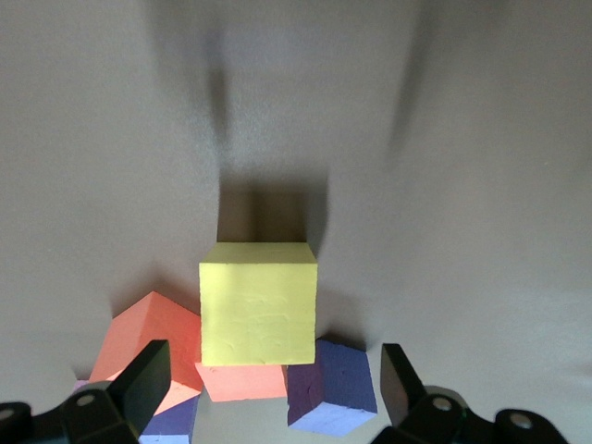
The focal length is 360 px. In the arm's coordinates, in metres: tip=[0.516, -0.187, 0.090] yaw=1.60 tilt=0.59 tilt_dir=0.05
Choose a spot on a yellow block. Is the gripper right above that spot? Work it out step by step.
Yellow block: pixel (257, 287)
Where the gripper would land: (278, 293)
Offset right in the picture ≈ -0.011 m
Offset up in the picture ≈ 0.004 m
Picture right, in the arm's axes = (cos(yaw), sin(yaw)) = (cos(1.60), sin(1.60)) = (-0.029, 1.000)
Picture up, in the arm's axes = (-sin(yaw), cos(yaw)) = (-1.000, -0.029)
Move = offset right · picture right + offset up · picture up = -0.011 · (-0.029, 1.000) + 0.004 · (-1.000, -0.029) = (-0.004, -0.011) m
New position = tip + move = (0.516, -0.187) + (-0.004, -0.011) = (0.512, -0.198) m
Distance to move = √((-0.004)² + (-0.011)²) = 0.012 m
Lined up (within 0.02 m)? 0.012 < 0.02, so yes
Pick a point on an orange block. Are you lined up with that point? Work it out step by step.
Orange block: pixel (228, 383)
Where the gripper would land: (278, 293)
Offset right in the picture ≈ -0.042 m
Offset up in the picture ≈ -0.102 m
Picture right, in the arm's axes = (cos(yaw), sin(yaw)) = (cos(1.60), sin(1.60)) = (-0.029, 1.000)
Picture up, in the arm's axes = (-sin(yaw), cos(yaw)) = (-1.000, -0.029)
Move = offset right · picture right + offset up · picture up = -0.042 · (-0.029, 1.000) + (-0.102) · (-1.000, -0.029) = (0.103, -0.039) m
New position = tip + move = (0.516, -0.187) + (0.103, -0.039) = (0.619, -0.226) m
Distance to move = √(0.103² + (-0.039)²) = 0.110 m
Lined up (within 0.02 m)? 0.110 ≥ 0.02, so no
